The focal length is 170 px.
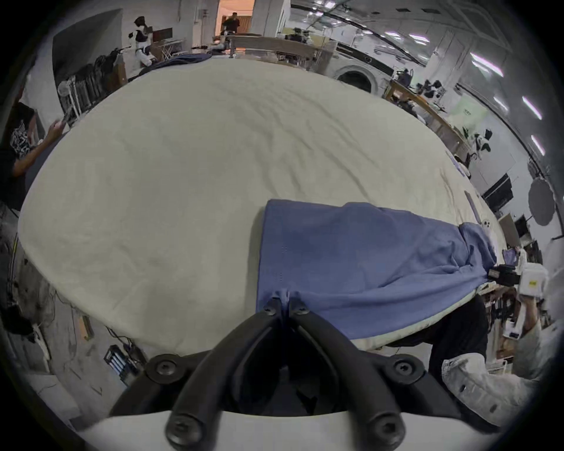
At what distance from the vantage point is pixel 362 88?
109.3 cm

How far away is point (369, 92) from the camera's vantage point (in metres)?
1.102

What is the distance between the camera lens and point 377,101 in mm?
660

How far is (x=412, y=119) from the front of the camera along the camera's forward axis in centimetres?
74.7
